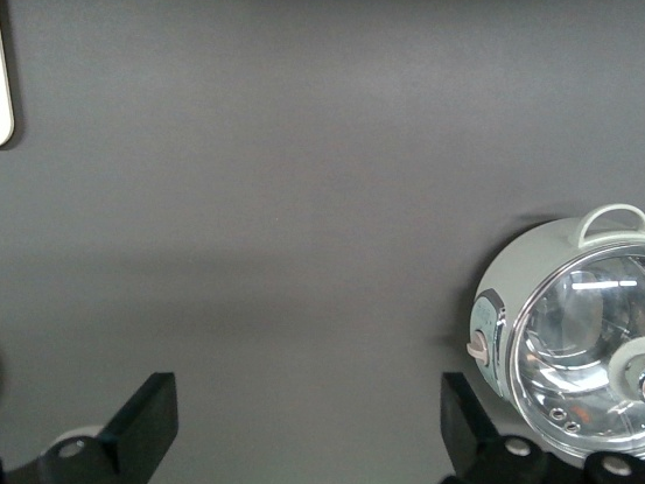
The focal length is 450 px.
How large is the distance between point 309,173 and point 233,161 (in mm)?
93

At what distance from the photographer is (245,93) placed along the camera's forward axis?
0.530m

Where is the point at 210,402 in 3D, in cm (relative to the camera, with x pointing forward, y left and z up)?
(62.7, 15.4, -22.1)

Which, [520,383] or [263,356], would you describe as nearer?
[520,383]

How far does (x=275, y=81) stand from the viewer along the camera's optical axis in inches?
20.68

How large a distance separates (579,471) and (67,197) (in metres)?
0.607

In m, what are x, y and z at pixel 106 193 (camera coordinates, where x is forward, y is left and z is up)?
(0.563, 0.269, 0.061)

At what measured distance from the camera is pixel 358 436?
2.079 ft

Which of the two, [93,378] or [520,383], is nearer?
[520,383]

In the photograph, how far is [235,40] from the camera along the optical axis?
51.6 centimetres

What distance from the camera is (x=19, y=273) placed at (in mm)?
591

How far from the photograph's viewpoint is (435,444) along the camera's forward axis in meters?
0.634

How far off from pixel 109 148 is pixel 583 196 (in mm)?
586

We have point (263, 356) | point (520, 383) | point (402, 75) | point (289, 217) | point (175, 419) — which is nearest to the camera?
point (175, 419)

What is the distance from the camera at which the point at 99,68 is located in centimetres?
52.8

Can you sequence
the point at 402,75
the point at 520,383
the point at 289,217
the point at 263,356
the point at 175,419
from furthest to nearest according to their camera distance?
1. the point at 263,356
2. the point at 289,217
3. the point at 402,75
4. the point at 520,383
5. the point at 175,419

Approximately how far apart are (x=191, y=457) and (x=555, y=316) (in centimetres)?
52.8

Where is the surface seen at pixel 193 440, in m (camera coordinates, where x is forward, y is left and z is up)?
(0.641, 0.182, -0.278)

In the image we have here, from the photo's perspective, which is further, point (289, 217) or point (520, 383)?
point (289, 217)

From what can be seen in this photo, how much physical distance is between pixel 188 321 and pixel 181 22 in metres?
0.368

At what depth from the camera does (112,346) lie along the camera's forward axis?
24.08 inches

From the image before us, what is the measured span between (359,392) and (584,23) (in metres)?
0.532

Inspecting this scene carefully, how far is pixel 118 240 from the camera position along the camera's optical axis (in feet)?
1.892
